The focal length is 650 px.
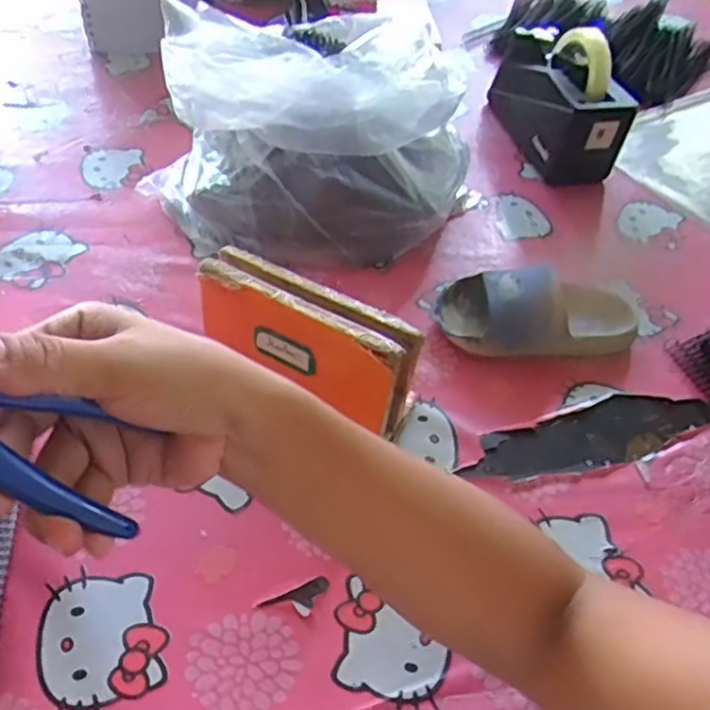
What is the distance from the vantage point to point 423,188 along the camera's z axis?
0.61 m

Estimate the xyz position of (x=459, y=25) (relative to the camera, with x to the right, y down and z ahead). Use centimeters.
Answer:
(16.1, -51.6, 107.6)

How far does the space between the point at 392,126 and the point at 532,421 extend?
26.2 cm

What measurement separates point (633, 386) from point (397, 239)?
0.25 m

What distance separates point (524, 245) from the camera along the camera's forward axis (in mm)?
708

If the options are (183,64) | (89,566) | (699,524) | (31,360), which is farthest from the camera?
(183,64)

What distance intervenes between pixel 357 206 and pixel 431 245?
0.11m

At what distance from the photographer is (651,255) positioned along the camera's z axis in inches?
27.98

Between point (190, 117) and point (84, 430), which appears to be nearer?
point (84, 430)

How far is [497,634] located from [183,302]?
0.39 m

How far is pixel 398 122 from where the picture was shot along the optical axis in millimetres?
539

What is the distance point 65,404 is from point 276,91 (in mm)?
362

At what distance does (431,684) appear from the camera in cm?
38.2

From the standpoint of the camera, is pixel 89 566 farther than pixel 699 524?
No

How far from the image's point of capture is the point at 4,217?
63.8 cm

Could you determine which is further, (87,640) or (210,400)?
(87,640)

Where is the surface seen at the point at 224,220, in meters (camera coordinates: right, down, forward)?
(-0.124, -0.126, 0.620)

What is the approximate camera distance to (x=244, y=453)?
27.4 centimetres

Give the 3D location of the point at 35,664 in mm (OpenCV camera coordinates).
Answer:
(-188, 181, 361)

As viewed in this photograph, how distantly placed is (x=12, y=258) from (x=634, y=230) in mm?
636

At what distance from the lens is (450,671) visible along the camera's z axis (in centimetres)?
38.7

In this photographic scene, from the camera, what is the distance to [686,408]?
56.1 cm

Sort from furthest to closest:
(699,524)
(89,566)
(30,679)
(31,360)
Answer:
(699,524) > (89,566) > (30,679) > (31,360)
